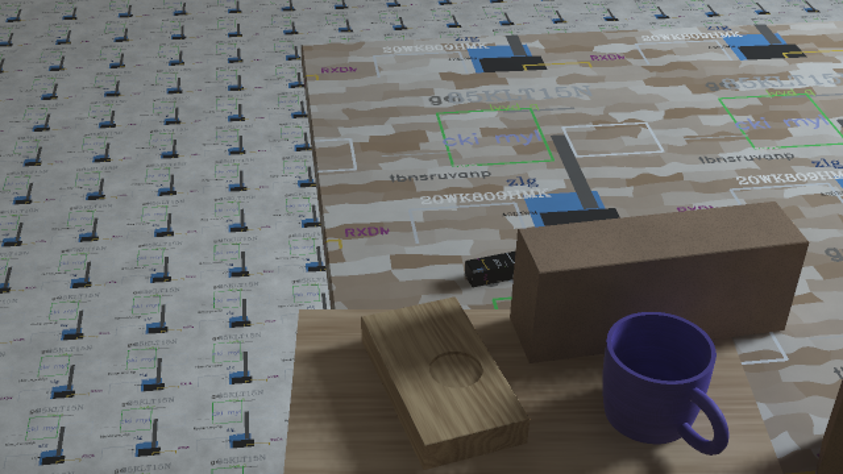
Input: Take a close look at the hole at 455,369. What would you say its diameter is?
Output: 3.9 centimeters
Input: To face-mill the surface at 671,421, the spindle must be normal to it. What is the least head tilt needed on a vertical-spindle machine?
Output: 84 deg
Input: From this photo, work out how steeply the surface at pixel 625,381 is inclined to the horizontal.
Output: 89 deg
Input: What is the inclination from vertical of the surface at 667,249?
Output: 90 deg
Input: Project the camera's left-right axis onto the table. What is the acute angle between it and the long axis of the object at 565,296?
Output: 12 deg
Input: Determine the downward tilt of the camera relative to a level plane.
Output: 36 deg
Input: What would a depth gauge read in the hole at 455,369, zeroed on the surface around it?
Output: 0.3 centimeters
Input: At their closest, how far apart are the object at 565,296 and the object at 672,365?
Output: 2.8 centimeters
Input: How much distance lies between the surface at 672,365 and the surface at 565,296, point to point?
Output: 9.5 centimeters
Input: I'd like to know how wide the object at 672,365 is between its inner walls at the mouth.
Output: 6.9 centimeters
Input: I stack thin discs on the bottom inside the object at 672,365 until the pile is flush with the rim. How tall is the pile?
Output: 6.2 centimeters
